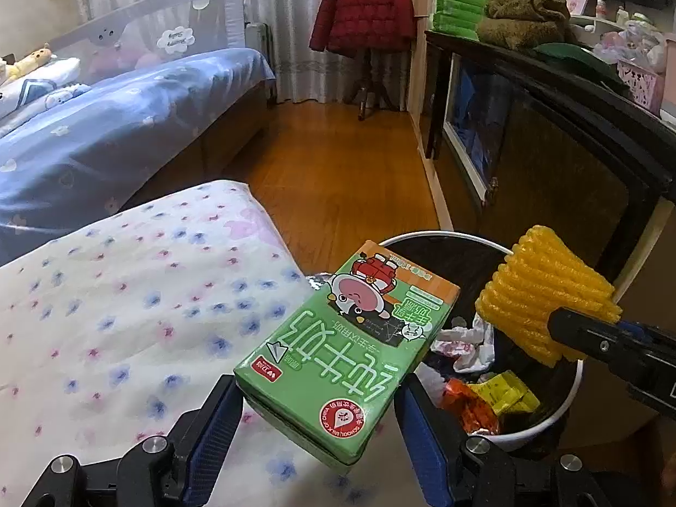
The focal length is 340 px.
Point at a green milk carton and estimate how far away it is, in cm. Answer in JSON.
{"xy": [324, 379], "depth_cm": 10.6}
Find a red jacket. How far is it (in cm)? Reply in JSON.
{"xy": [366, 9], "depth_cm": 143.8}
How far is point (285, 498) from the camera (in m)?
0.137
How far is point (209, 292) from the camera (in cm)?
22.7
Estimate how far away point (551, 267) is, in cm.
14.7
